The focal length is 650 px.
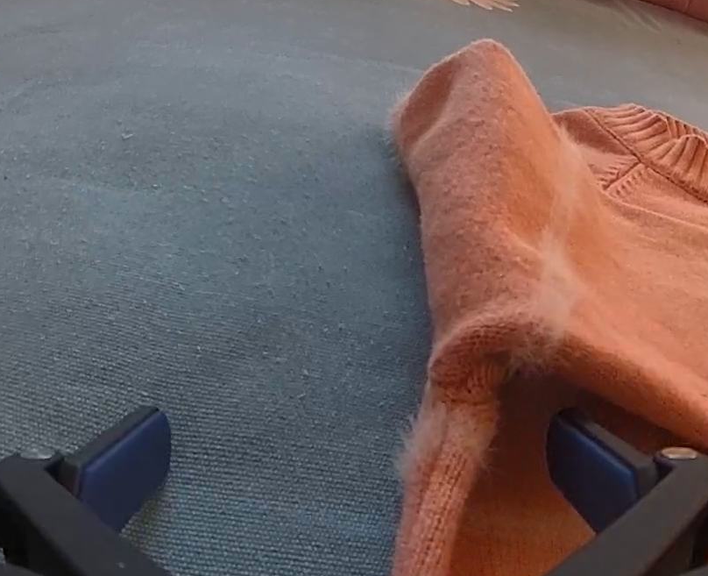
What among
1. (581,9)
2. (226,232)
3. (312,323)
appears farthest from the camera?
(581,9)

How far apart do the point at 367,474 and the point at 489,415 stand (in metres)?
0.034

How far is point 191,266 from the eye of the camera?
20.1 cm

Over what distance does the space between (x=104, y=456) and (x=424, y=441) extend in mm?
69

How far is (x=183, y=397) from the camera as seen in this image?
0.163m

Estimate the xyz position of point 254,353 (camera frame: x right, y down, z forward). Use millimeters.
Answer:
(-28, 18, 179)

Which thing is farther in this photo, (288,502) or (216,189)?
(216,189)

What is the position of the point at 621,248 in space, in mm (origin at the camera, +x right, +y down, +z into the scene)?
(97, -14, 223)

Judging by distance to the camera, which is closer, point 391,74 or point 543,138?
point 543,138

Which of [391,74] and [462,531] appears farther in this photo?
[391,74]

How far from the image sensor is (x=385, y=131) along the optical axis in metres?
0.291

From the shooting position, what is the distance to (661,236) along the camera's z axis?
9.68 inches

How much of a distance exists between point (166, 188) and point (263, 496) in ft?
0.430

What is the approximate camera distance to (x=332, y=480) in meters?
0.154

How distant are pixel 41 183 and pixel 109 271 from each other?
5.9 cm

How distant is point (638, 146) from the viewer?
312 mm

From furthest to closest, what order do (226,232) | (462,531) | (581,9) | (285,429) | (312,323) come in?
(581,9) > (226,232) > (312,323) > (285,429) > (462,531)

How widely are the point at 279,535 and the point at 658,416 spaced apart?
0.096 metres

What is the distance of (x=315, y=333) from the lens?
0.189 metres

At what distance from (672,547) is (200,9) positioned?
15.93 inches

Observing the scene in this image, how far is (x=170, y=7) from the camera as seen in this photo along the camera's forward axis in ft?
1.259

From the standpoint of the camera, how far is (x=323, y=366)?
0.180m

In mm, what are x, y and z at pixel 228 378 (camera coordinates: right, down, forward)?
(-33, 24, 171)
